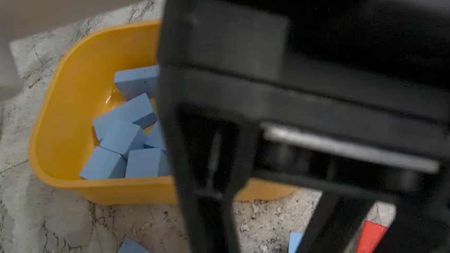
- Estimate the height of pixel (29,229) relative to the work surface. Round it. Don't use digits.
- Zero centimetres
